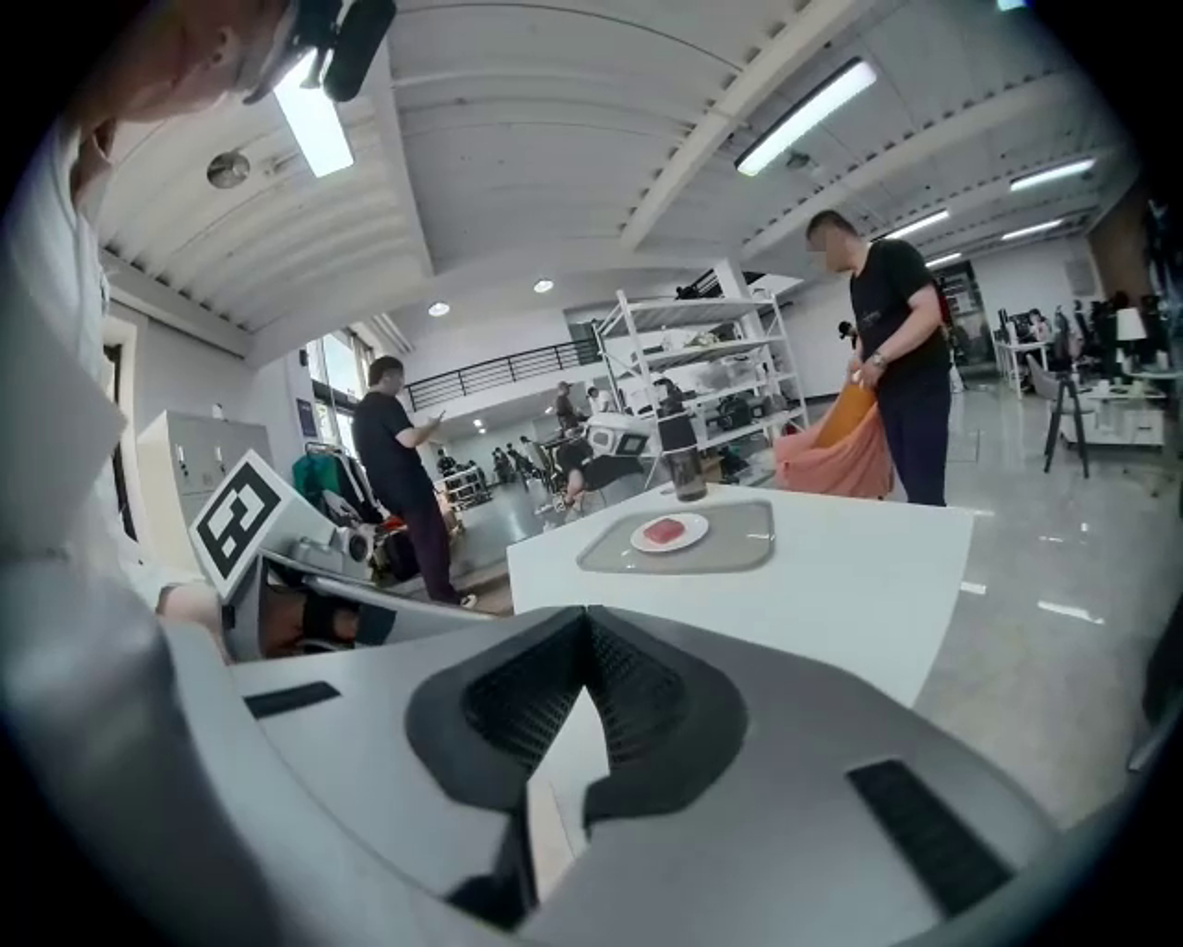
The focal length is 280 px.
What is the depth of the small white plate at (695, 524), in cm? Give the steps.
Physical size ≈ 15.8 cm
Edges: (631, 542), (708, 523)
Size in the image = sqrt((708 - 631)^2 + (542 - 523)^2) = 79 px
Distance = focal length * physical size / size in the image = 280 * 15.8 / 79 = 56.0 cm
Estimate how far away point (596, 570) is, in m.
0.497
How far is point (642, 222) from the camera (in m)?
2.049
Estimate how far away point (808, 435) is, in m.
1.468
